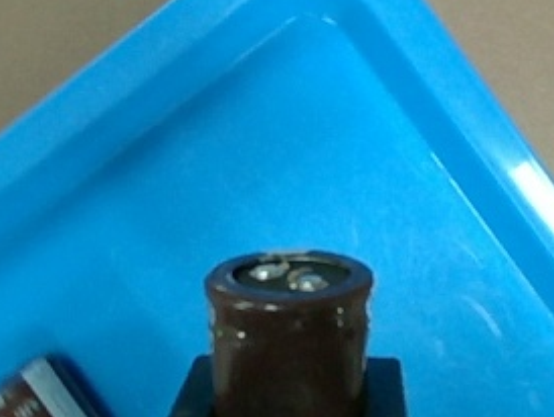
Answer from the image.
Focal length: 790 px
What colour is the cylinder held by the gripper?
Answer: The cylinder is dark brown.
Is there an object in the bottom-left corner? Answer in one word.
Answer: Yes
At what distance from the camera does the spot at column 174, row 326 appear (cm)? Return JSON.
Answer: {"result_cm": 27.4}
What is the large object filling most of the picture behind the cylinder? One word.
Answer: Tray
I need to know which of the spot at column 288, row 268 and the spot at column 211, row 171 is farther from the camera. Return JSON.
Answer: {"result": "spot at column 211, row 171"}
